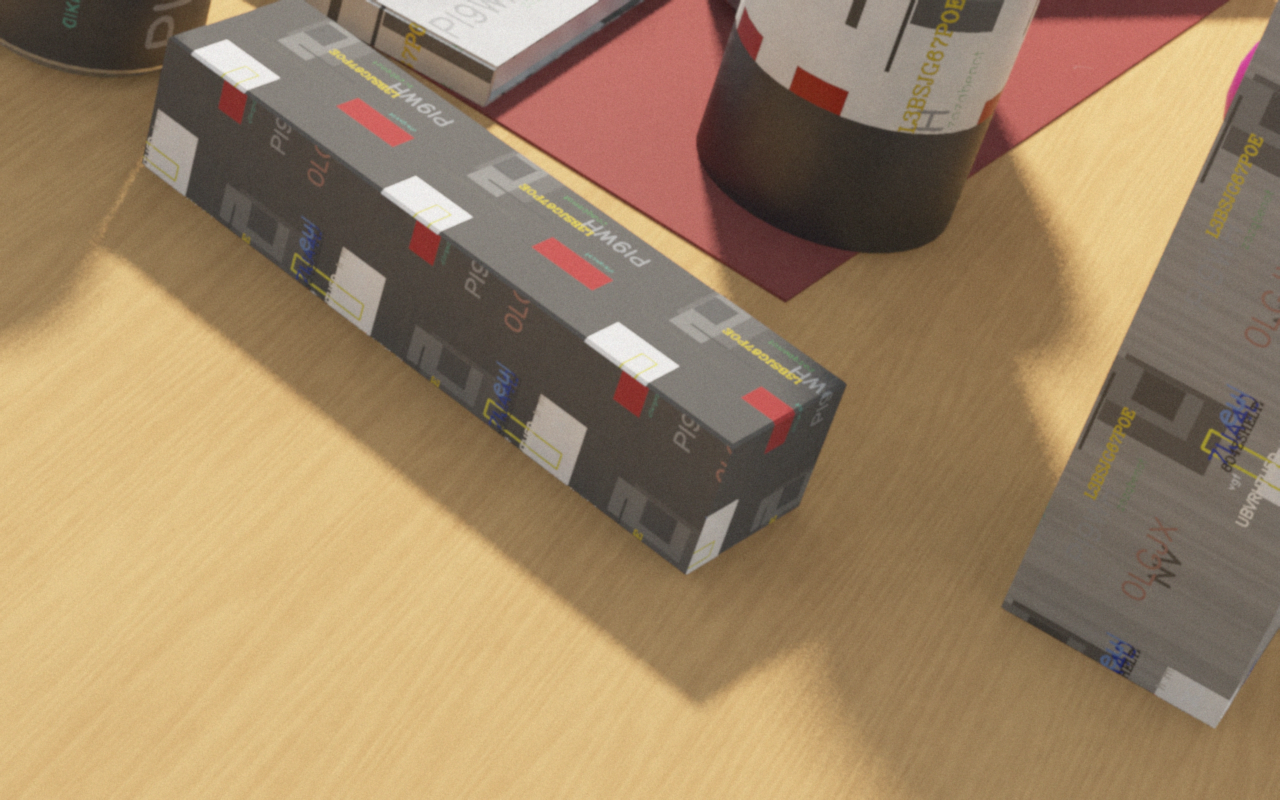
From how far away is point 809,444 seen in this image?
0.721 metres

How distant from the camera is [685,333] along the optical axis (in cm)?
71.4

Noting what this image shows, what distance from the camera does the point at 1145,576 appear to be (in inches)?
27.81

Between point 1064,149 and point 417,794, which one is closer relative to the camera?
point 417,794

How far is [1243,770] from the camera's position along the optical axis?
27.84 inches

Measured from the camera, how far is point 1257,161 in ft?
2.129

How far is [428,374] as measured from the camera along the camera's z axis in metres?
0.738

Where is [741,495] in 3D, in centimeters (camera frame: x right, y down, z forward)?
(2.3, 2.2, 70.5)

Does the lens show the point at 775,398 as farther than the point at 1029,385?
No

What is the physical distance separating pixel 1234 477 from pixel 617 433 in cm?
14.0

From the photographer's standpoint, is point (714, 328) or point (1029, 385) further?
point (1029, 385)

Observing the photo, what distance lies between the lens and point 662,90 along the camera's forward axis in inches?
34.58

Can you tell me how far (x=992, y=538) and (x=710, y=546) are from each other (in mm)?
83

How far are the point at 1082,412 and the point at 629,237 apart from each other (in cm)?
14.4

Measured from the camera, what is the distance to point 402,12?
84.6 centimetres

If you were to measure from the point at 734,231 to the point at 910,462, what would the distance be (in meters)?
0.096

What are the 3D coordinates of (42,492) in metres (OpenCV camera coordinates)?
(-0.131, 0.020, 0.669)
